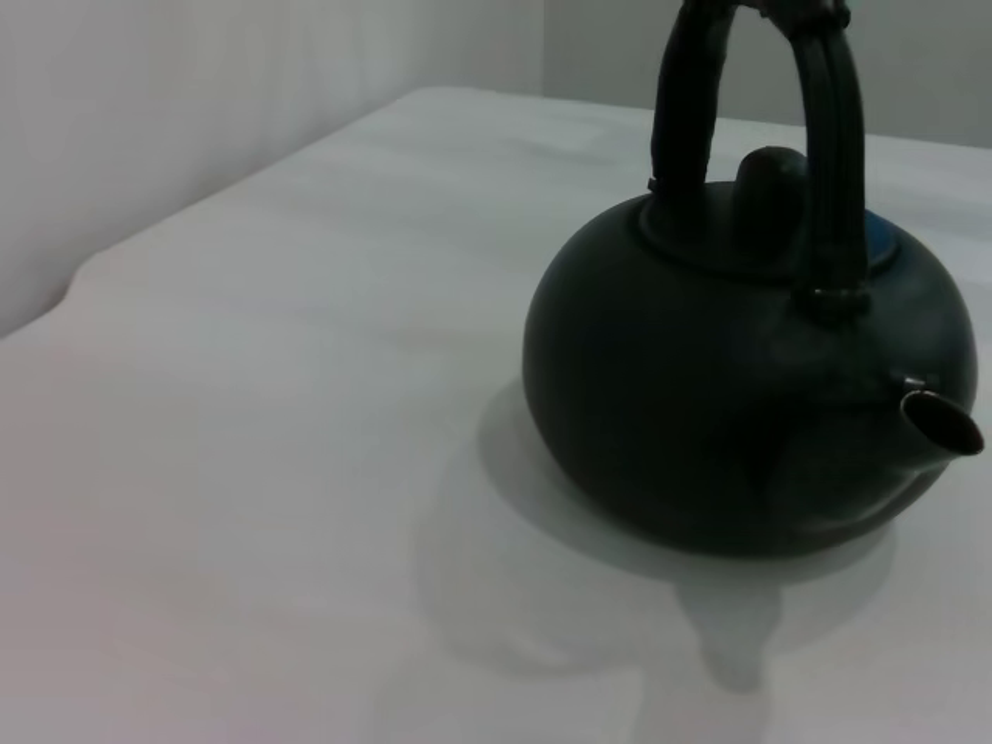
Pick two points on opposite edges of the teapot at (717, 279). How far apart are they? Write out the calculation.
True size ≈ 13.7 cm
Opposite edges: (654, 119), (822, 547)
Size in pixels = √((822 - 654)² + (547 - 119)²) = 460 px
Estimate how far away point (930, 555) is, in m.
0.284
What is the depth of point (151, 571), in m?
0.276
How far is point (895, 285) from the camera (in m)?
0.249
